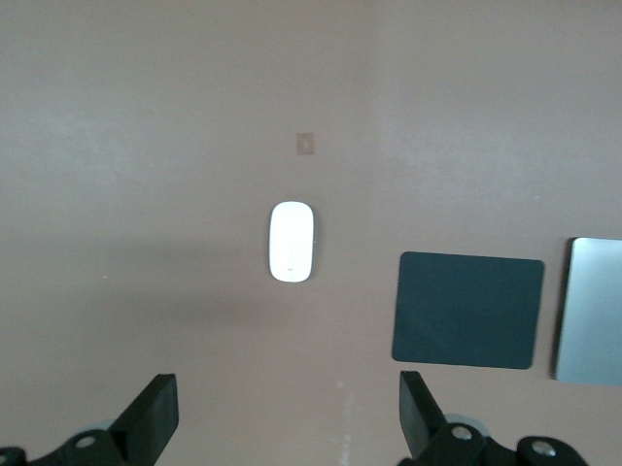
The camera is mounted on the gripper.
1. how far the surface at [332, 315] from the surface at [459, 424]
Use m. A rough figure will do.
Looks like 0.44 m.
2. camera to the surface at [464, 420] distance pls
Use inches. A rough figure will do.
The depth is 22 in.
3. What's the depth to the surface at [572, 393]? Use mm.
Approximately 550 mm.
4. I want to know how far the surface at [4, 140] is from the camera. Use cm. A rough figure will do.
The surface at [4, 140] sits about 52 cm away.
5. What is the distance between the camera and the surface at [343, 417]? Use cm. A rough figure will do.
Around 56 cm.
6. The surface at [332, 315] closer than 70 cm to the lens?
yes
